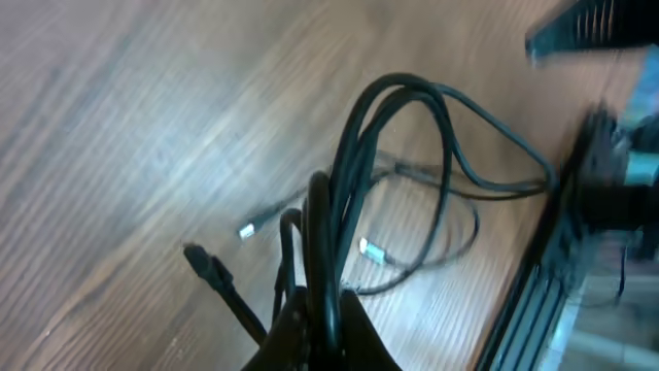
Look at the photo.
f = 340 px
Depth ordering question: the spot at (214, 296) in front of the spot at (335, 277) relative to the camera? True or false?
False
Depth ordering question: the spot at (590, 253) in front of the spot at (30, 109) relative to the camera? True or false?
False
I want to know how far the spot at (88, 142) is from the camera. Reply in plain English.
The spot at (88, 142) appears at a camera distance of 26.5 cm.
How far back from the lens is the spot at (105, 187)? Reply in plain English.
The range from the camera to the spot at (105, 187) is 26.6 cm.
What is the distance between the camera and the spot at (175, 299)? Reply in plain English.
From the viewpoint of this photo, the spot at (175, 299) is 27.5 cm away.
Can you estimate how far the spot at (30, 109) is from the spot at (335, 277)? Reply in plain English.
A straight line from the spot at (335, 277) to the spot at (30, 109) would be 30.3 cm long.
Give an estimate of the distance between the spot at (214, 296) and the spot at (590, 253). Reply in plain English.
distance from the spot at (214, 296) to the spot at (590, 253) is roughly 42.2 cm
